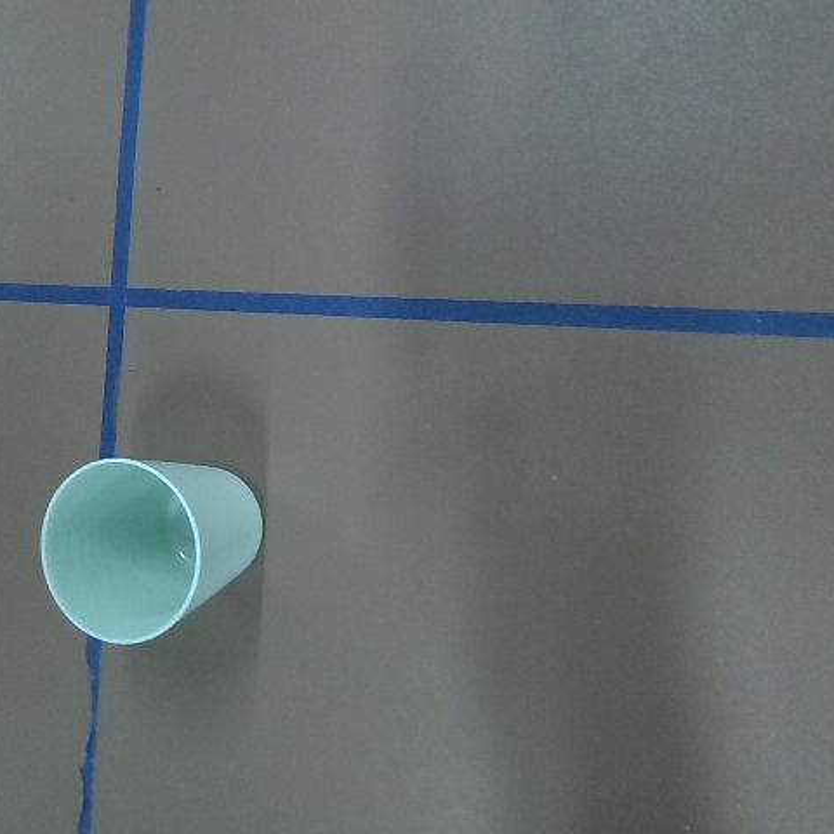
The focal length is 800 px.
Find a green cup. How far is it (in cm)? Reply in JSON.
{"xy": [145, 537], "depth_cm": 40.0}
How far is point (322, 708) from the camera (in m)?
0.39
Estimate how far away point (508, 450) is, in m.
0.36
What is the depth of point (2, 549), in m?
0.45
